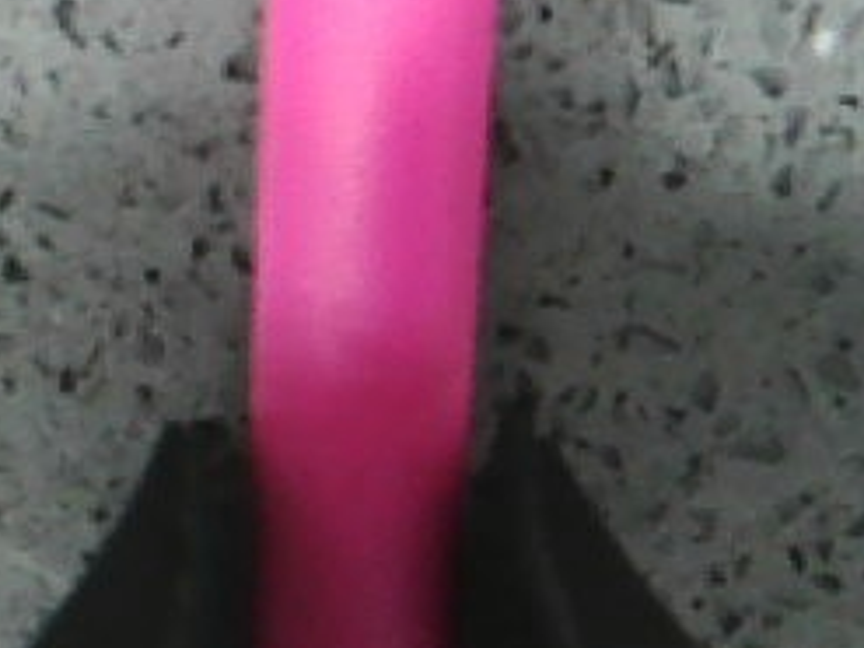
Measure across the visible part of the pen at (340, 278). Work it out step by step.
Actual span ≈ 1.4 cm
Opposite edges: (255, 275), (479, 284)
Apparent span = √((479 − 255)² + (284 − 275)²) = 224 px
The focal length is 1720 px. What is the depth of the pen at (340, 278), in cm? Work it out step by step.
Depth = focal length × actual span / apparent span = 1720 × 1.4 / 224 = 10.8 cm
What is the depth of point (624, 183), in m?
0.13
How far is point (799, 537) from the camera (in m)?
0.13
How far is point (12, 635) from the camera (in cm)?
12.9
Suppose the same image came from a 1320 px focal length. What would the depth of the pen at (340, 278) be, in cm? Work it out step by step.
Depth = focal length × actual span / apparent span = 1320 × 1.4 / 224 = 8.2 cm
